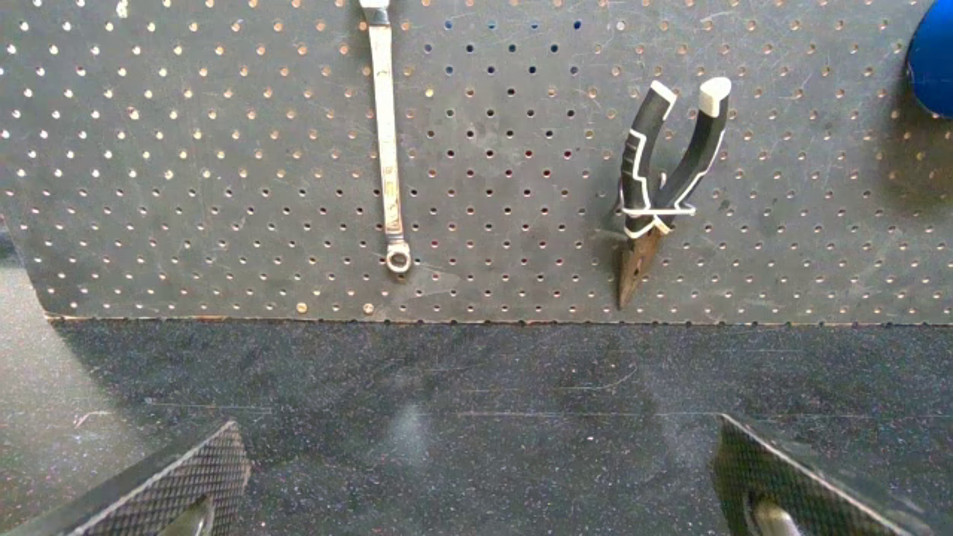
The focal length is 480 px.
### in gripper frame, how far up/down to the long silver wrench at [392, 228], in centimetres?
Move the gripper 5.3 cm down.

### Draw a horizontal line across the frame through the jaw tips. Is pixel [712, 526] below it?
Yes.

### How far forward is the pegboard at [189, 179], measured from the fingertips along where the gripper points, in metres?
Roughly 0.245 m.

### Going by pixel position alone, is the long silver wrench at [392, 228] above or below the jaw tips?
In the picture, the long silver wrench at [392, 228] is above the jaw tips.

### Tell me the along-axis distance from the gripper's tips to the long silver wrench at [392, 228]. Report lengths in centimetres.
About 24.5 cm along the axis.

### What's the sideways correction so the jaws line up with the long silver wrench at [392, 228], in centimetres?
Estimate: 6.8 cm to the left.

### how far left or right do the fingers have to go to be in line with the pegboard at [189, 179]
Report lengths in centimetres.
Probably 21.0 cm to the left.

